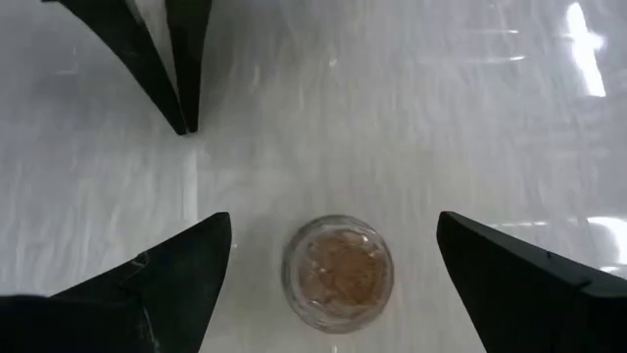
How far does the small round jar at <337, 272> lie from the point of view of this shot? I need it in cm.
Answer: It's 16.0 centimeters away.
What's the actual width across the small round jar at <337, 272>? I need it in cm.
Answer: About 5.7 centimeters across.
